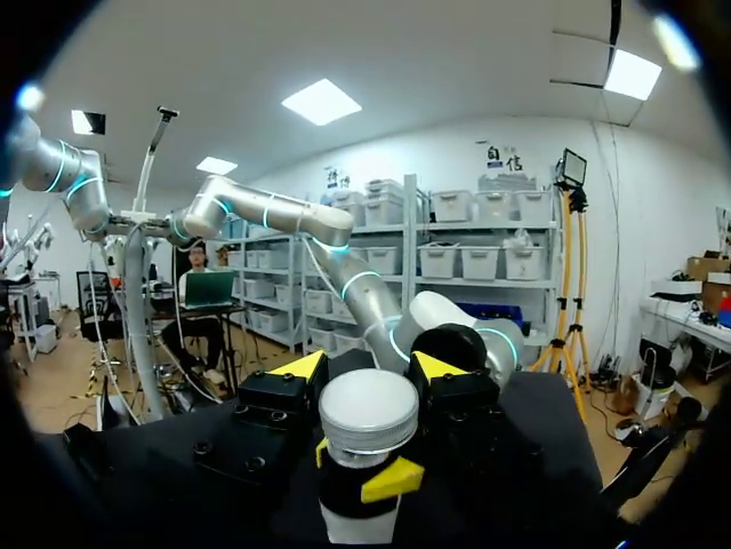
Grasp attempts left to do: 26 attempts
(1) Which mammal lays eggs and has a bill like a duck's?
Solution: The platypus is a mammal that lays eggs and has a duck-like bill.
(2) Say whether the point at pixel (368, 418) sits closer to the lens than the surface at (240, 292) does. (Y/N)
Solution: Y
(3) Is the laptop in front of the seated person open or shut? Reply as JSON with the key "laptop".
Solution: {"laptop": "open"}
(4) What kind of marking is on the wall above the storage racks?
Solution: dark Chinese characters
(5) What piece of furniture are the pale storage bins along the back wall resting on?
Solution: metal shelving racks
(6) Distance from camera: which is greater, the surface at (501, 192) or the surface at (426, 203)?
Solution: Looks like the surface at (426, 203).
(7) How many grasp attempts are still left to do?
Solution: There are 26 grasp attempts left to do.
